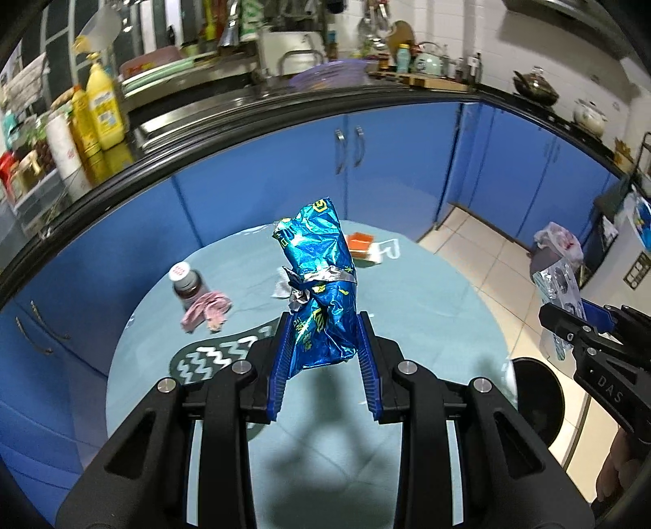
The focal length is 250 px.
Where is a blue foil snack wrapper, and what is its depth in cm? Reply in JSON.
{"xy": [322, 274], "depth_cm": 11.6}
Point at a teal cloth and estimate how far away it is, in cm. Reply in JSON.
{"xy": [324, 467], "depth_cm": 18.6}
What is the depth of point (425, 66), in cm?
101.2
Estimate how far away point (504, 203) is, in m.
1.191
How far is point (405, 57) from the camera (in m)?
1.054
